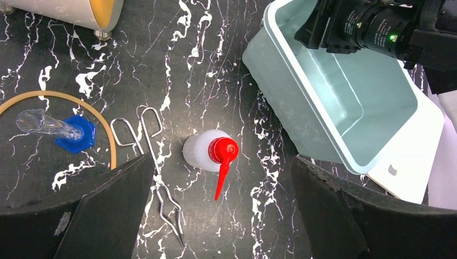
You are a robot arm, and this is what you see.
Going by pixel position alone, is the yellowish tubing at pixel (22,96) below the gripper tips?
no
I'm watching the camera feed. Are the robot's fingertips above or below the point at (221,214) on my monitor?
above
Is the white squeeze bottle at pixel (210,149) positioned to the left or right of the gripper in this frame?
left
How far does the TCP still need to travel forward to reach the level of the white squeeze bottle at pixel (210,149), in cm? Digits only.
9
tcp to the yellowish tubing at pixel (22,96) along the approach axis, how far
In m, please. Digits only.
0.16
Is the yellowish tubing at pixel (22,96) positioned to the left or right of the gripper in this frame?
left
